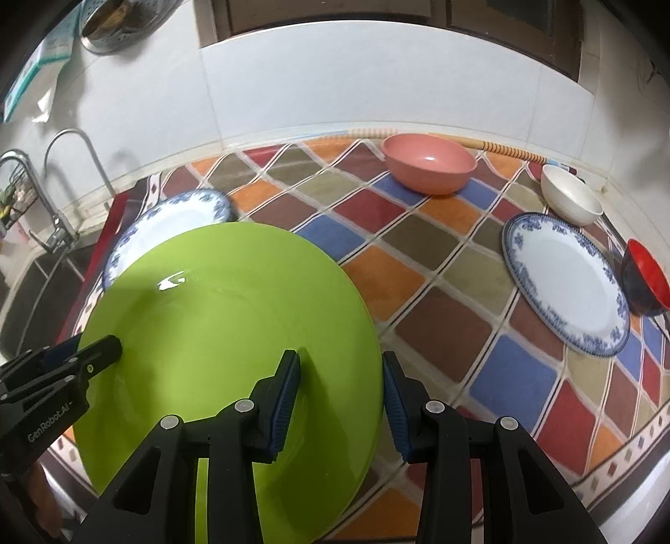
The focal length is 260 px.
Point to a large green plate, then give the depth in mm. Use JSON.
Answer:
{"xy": [230, 301], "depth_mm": 142}

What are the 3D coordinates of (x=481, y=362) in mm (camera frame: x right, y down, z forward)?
(107, 57, 167)

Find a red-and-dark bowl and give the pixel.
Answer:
(645,278)

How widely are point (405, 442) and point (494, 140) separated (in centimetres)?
48.3

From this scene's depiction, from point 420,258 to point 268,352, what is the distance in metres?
0.169

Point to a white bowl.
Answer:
[572, 194]

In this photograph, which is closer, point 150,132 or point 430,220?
point 430,220

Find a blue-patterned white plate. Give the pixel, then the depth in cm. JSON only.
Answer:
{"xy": [167, 222], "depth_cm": 30.2}

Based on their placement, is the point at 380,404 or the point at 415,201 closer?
the point at 380,404

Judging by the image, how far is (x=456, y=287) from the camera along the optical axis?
0.212 meters

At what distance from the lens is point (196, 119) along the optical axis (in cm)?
31.4

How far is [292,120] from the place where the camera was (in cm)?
34.1

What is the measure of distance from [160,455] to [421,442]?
0.257 feet

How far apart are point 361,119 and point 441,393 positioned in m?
0.386

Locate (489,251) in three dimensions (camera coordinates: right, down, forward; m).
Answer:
(0.158, -0.038, 0.237)

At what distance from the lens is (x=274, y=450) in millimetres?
64

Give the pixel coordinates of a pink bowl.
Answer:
(429,163)

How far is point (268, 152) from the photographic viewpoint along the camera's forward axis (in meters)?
0.342

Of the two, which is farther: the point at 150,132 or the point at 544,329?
the point at 150,132

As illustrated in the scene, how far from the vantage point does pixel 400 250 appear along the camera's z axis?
24.3 cm

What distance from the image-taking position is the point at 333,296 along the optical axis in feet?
0.417

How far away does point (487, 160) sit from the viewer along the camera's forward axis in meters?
0.345
